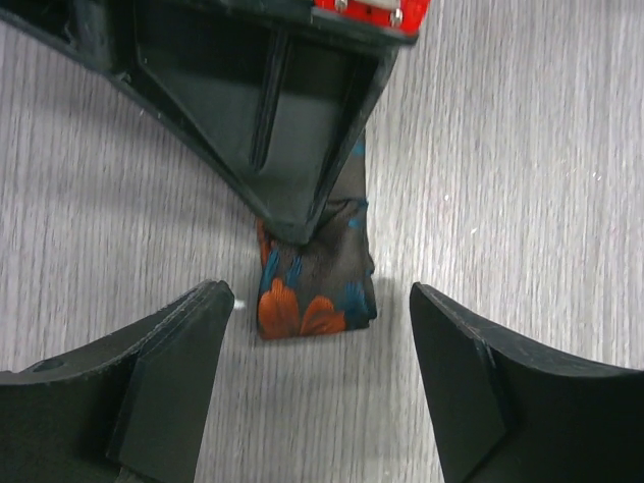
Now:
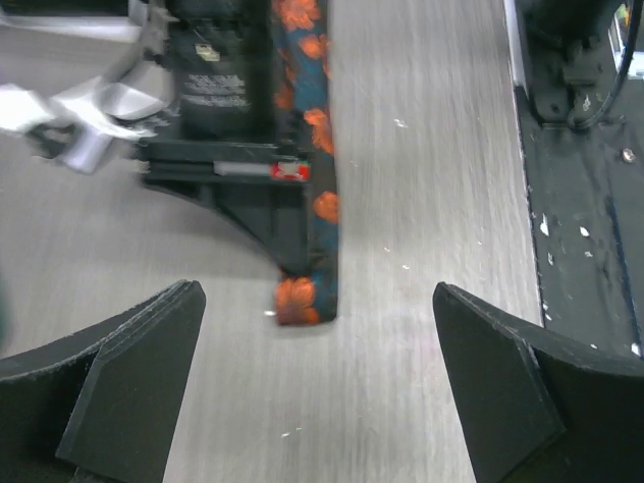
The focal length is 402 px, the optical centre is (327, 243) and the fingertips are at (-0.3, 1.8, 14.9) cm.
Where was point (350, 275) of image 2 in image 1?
[383, 239]
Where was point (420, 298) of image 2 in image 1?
[493, 285]
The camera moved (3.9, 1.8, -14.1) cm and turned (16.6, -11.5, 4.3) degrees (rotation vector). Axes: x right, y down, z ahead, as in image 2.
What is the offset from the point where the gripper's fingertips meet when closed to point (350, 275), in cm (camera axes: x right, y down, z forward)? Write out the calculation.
Same point in image 1: (383, 239)
Lens distortion: small
Corrected for the turn = (383, 239) rotated by (-16.6, 11.5, -4.3) degrees = (478, 354)
Disparity in x = 478 − 350 = 128 px
Pixels from centre = 478 − 327 = 151 px
Depth = (focal length × move right − pixels from centre × move ahead) ÷ disparity = (402 × 3.9 − 151 × (-14.1)) ÷ 128 = (1567.8 − (-2129.1)) ÷ 128 = 3696.9 ÷ 128 = 28.9 cm
Right of the camera = (x − centre x) × depth ÷ focal length = (350 − 327) × 28.9 ÷ 402 = 1.7 cm
Down from the camera = (y − centre y) × depth ÷ focal length = (275 − 243) × 28.9 ÷ 402 = 2.3 cm
Offset = (right, down, depth) − fingertips = (1.7, 2.3, 28.9) − (-0.3, 1.8, 14.9) = (2.0, 0.5, 14.0) cm
If I closed now, would that point be between the fingertips? no
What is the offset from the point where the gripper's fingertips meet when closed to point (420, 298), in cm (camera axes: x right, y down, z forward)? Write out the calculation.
Same point in image 1: (493, 285)
Lens distortion: small
Corrected for the turn = (493, 285) rotated by (-16.6, 11.5, -4.3) degrees = (625, 404)
Disparity in x = 625 − 420 = 205 px
Pixels from centre = 625 − 327 = 298 px
Depth = (focal length × move right − pixels from centre × move ahead) ÷ disparity = (402 × 3.9 − 298 × (-14.1)) ÷ 205 = (1567.8 − (-4201.8)) ÷ 205 = 5769.6 ÷ 205 = 28.1 cm
Right of the camera = (x − centre x) × depth ÷ focal length = (420 − 327) × 28.1 ÷ 402 = 6.5 cm
Down from the camera = (y − centre y) × depth ÷ focal length = (298 − 243) × 28.1 ÷ 402 = 3.8 cm
Offset = (right, down, depth) − fingertips = (6.5, 3.8, 28.1) − (-0.3, 1.8, 14.9) = (6.8, 2.0, 13.2) cm
If I closed now, would that point be between the fingertips? no
